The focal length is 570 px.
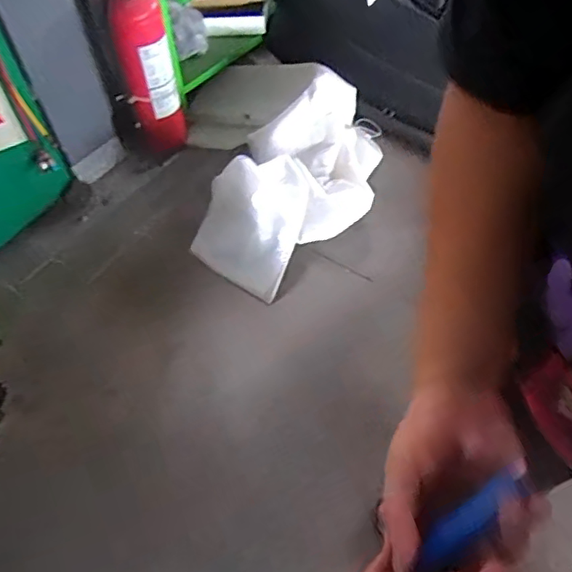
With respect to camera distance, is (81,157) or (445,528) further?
(81,157)

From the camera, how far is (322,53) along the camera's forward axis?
6.553ft

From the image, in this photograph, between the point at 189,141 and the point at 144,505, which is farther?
the point at 189,141

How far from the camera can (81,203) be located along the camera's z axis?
5.965ft

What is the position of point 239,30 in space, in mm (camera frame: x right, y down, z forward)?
(-177, -995, 2179)

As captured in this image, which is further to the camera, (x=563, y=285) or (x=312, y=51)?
(x=312, y=51)

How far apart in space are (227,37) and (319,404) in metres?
1.425

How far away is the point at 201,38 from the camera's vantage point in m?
2.079

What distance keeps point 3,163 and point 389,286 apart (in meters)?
1.100

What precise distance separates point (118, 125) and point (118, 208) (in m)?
0.259

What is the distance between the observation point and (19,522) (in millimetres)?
1486

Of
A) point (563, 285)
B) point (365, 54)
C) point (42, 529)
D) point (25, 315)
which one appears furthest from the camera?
point (365, 54)

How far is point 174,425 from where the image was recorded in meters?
1.559

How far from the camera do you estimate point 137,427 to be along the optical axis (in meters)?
1.557

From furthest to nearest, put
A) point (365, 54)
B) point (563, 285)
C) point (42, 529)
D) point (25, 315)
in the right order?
point (365, 54)
point (25, 315)
point (42, 529)
point (563, 285)

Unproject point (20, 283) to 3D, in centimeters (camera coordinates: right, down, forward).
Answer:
(-72.8, -1.1, 167.6)

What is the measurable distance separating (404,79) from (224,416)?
52.13 inches

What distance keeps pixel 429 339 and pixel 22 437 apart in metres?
1.347

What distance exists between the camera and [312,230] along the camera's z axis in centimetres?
166.1

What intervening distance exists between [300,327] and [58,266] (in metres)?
0.725

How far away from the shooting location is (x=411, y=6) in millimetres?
1932

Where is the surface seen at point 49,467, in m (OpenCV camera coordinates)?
(-0.574, 0.444, 1.514)

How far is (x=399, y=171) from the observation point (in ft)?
6.140
